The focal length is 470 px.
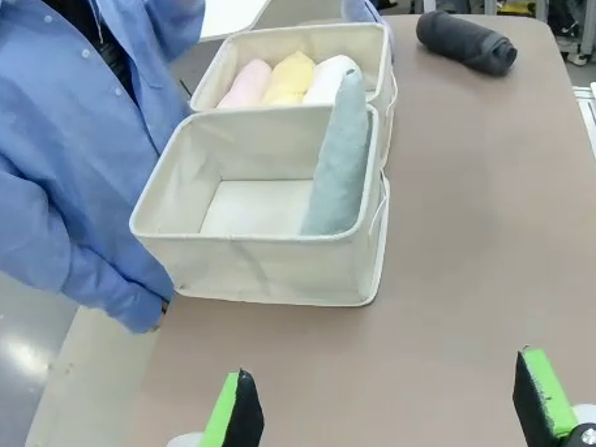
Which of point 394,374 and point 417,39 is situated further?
point 417,39

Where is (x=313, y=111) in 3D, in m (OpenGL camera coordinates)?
(0.019, 0.148, -0.611)

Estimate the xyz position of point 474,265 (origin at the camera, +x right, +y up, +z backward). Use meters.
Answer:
(0.221, -0.052, -0.564)

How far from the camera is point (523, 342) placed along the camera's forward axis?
0.49 meters

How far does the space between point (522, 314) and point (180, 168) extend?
491mm

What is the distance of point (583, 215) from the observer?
57.1 cm

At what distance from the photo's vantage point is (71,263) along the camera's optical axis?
610mm

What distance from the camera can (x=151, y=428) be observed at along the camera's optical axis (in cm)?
51.8

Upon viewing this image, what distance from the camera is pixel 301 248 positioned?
484mm

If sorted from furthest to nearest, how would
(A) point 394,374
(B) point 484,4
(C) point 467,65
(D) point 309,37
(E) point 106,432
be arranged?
(B) point 484,4, (E) point 106,432, (C) point 467,65, (D) point 309,37, (A) point 394,374

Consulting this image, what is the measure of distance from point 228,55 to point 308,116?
0.834ft

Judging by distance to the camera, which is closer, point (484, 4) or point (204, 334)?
point (204, 334)

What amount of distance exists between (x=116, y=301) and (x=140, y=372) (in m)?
0.96

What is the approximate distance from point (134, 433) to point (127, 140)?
1.255 feet

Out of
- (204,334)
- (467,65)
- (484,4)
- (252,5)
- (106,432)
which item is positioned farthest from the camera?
(484,4)

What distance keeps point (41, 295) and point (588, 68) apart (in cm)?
290.1

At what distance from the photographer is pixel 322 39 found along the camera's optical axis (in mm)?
765

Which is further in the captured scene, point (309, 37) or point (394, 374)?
point (309, 37)

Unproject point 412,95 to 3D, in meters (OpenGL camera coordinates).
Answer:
(0.200, 0.227, -0.799)

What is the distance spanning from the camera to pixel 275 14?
3.20 meters

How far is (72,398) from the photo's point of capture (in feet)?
5.00

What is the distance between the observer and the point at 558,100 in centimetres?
72.1

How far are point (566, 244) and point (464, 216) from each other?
14.5 centimetres
